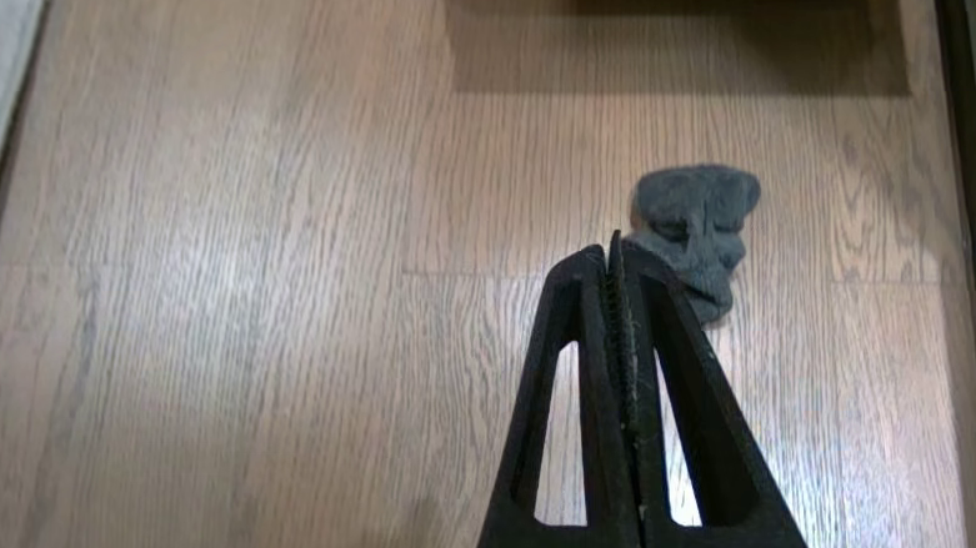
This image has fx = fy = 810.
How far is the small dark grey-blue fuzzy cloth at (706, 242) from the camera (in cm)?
69.5
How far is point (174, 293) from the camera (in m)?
0.724
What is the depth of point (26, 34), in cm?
80.5
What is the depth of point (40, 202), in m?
0.757
